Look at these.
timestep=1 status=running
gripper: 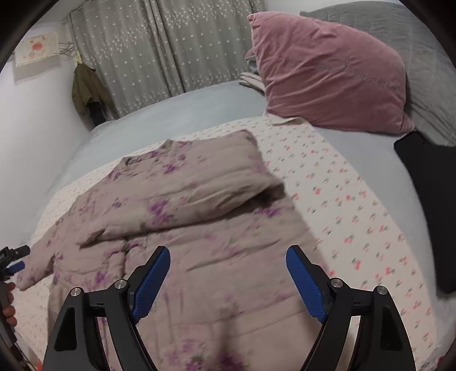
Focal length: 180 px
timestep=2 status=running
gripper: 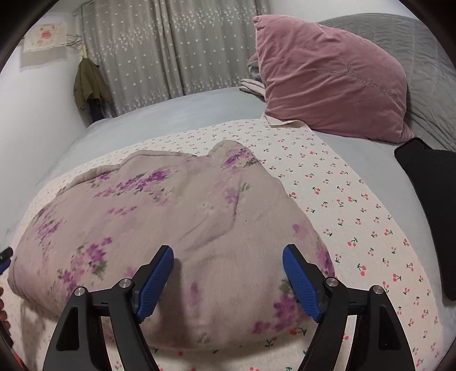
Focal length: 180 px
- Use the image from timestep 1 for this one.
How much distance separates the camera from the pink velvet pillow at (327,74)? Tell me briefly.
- Around 13 inches.
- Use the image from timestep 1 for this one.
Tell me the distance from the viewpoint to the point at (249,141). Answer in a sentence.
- The depth is 13 inches.
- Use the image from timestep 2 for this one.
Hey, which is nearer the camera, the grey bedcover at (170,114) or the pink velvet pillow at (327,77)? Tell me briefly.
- The pink velvet pillow, by the look of it.
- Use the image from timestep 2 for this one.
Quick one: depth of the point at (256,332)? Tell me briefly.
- Close to 3 inches.
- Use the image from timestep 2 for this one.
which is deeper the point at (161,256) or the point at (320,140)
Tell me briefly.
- The point at (320,140), I'd say.
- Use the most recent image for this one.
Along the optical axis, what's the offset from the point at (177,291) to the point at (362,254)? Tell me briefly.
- by 3 inches
